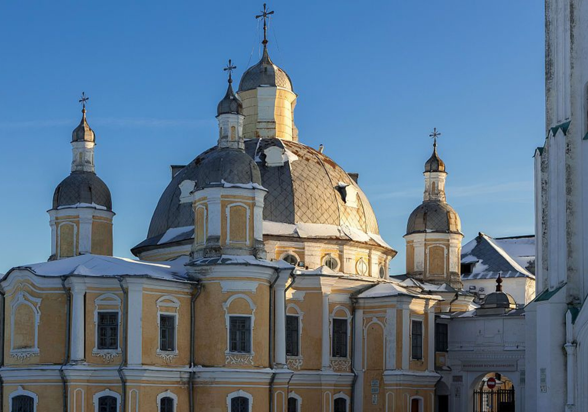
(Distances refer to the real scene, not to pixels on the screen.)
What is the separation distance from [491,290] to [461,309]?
46.8 feet

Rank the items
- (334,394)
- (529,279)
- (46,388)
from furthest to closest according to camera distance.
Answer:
1. (529,279)
2. (334,394)
3. (46,388)

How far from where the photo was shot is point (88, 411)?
3640cm

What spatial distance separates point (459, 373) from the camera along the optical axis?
1882 inches

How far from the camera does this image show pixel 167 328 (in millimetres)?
37889

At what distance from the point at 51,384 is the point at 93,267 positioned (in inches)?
165

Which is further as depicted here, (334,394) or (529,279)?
(529,279)

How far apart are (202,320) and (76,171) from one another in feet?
35.7

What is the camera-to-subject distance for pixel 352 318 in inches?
1786

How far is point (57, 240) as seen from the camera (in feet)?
150

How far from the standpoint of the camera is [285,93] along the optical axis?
50.5 m

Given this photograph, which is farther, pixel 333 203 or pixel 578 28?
pixel 333 203

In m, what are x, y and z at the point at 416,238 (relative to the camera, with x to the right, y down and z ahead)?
(5.99, 1.59, 53.73)

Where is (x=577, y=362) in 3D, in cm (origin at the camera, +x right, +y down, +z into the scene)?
(932, 513, 3613)

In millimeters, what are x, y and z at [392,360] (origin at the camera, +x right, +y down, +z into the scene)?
(3989, 6267, 44538)

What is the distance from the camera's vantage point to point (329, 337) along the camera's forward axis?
44.2 metres

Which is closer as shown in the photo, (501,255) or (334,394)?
(334,394)

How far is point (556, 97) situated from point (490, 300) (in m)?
13.8

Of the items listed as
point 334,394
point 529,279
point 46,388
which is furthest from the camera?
point 529,279

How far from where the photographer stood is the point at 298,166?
156ft

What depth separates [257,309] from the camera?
38892 millimetres

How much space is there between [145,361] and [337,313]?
10.5 m

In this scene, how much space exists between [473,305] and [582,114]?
693 inches
